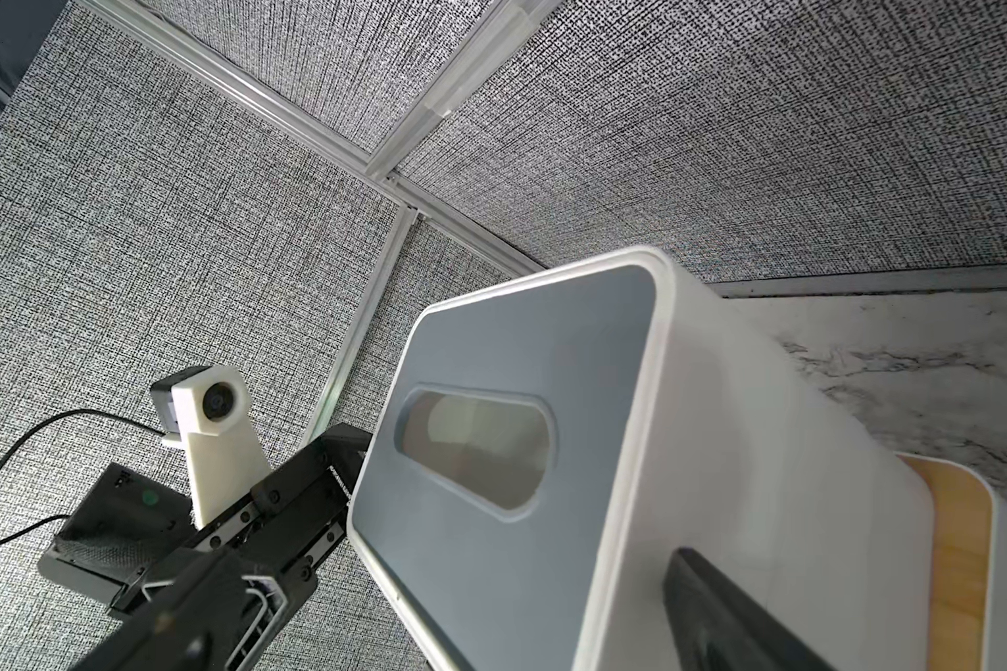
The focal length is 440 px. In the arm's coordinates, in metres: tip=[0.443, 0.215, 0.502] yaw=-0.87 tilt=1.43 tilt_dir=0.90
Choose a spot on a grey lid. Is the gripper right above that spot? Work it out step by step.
Grey lid: at (491, 571)
Spot straight below the gripper: (542, 607)
Error right in the image: about -0.019 m
Error up in the image: about 0.015 m
Image right, in the arm's axes = (cos(yaw), sin(yaw)) = (cos(-0.87), sin(-0.87)) = (0.645, -0.764)
Image up, in the arm's axes = (-sin(yaw), cos(yaw)) = (0.764, 0.645)
Move = error right * image right + error up * image up = -0.019 * (0.645, -0.764) + 0.015 * (0.764, 0.645) = (-0.001, 0.024) m
Target = tip + move = (0.443, 0.215) + (-0.001, 0.024) = (0.442, 0.239) m
Length of the move = sqrt((-0.001)^2 + 0.024^2) = 0.024 m
Lined up (within 0.02 m)? 0.024 >= 0.02, so no
